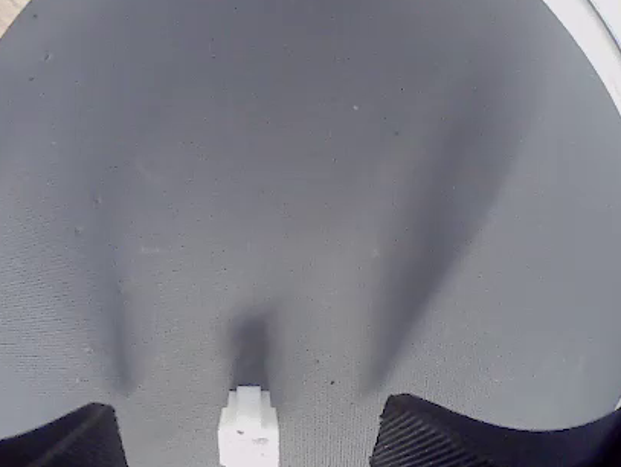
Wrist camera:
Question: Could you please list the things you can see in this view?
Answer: I can see a round grey surface with a pale rim, a small white plastic piece, and two dark ribbed gripper fingers.

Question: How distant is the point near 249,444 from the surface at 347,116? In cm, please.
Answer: Approximately 7.7 centimeters.

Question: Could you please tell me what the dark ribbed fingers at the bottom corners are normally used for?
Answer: Gripping and holding objects.

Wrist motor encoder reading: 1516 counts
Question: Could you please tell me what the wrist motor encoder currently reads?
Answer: The wrist motor encoder reads 1516 counts.

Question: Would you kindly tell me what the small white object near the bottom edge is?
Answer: It is a small, blocky white piece, apparently plastic, with a narrower top, though I can't be sure exactly what it is.

